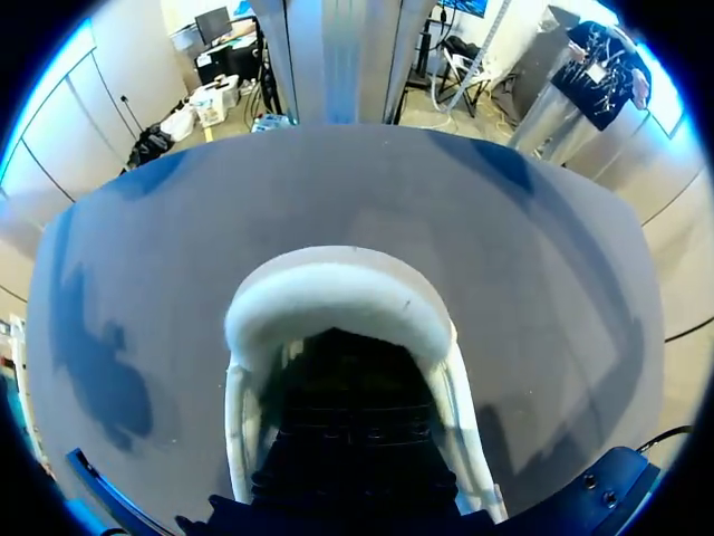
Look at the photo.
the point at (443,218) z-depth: 18 cm
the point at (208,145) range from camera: 21 cm
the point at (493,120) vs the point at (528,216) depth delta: 137 cm
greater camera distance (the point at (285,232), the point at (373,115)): the point at (373,115)
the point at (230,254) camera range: 16 cm
